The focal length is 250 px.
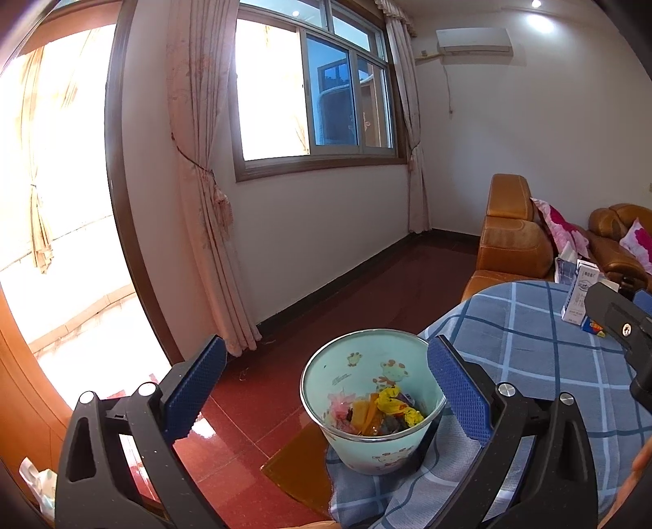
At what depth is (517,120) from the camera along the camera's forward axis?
161.9 cm

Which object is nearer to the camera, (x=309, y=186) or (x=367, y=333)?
(x=367, y=333)

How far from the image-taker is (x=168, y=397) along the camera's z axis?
0.208 feet

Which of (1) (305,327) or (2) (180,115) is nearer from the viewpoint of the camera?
(2) (180,115)

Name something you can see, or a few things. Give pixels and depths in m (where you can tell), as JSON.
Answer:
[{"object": "bright balcony door", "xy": [53, 212]}, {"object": "curtained window", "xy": [310, 94]}, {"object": "pale green trash bin", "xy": [373, 401], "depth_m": 0.430}, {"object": "round table", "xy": [542, 366]}]

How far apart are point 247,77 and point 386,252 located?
1.810m

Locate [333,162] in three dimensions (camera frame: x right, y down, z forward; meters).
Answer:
(0.044, -0.672, 1.517)

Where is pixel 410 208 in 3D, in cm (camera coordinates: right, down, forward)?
(89.2, -61.5, 249.8)

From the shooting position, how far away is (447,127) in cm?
213.5

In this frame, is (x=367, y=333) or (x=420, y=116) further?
(x=420, y=116)

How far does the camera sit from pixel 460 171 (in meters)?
2.233

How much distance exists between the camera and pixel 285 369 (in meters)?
1.146

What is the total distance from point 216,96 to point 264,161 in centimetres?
45.4

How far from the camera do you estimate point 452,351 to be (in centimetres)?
9.0

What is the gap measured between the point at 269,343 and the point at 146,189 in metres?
0.999

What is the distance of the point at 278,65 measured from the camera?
3.610ft

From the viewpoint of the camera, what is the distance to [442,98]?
2027 millimetres

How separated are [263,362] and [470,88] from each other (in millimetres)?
3025
